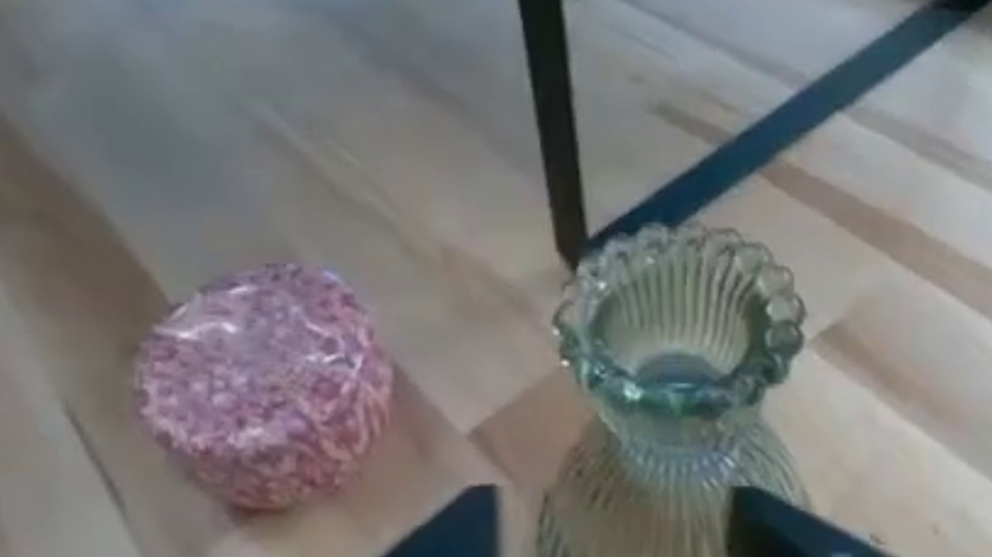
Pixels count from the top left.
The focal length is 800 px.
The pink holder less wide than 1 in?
No.
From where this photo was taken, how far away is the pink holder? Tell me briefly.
About 8 in from the camera.
